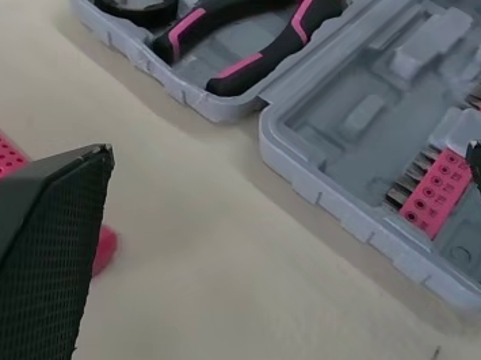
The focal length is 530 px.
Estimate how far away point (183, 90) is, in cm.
23.9
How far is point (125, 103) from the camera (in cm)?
24.9
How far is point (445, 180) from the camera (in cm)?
21.8
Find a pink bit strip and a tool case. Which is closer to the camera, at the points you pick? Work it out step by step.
Pink bit strip: at (431, 203), depth ≈ 21.1 cm
Tool case: at (380, 83), depth ≈ 26.1 cm
Depths: 21.1 < 26.1
Answer: pink bit strip
